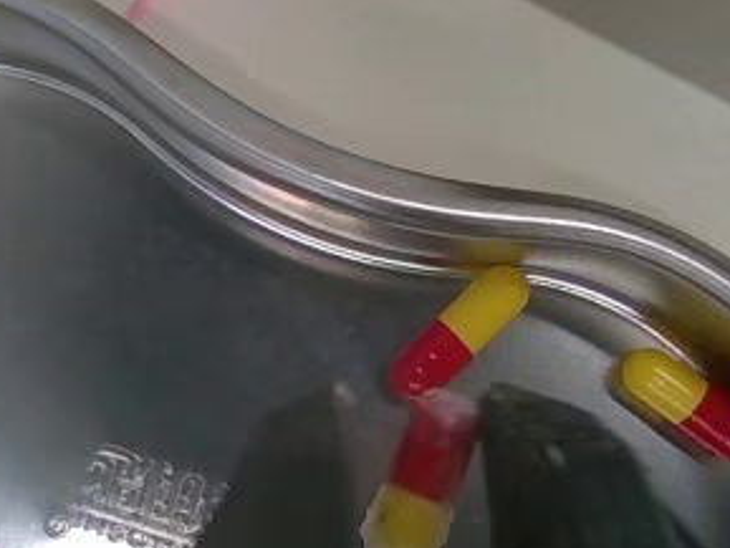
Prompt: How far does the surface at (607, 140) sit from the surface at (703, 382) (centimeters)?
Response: 3.6 cm

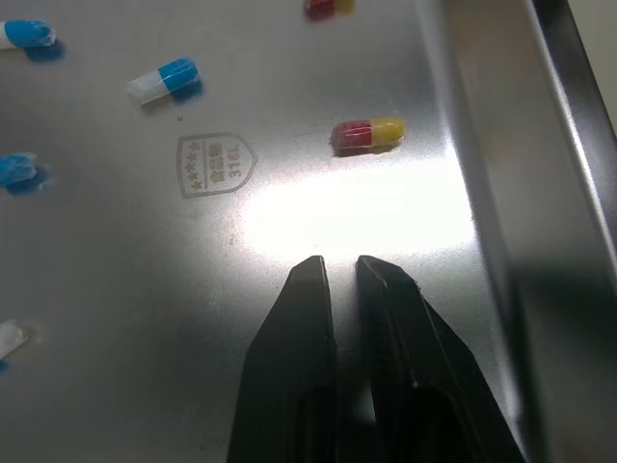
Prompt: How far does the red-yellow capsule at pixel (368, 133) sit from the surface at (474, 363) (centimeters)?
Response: 6.6 cm

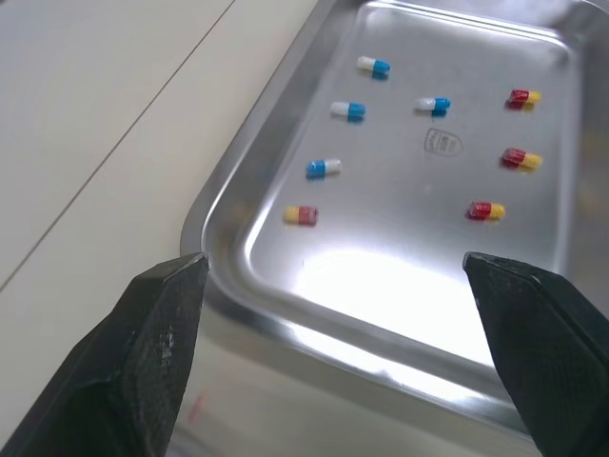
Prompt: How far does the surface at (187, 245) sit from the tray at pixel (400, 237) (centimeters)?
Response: 11.2 cm

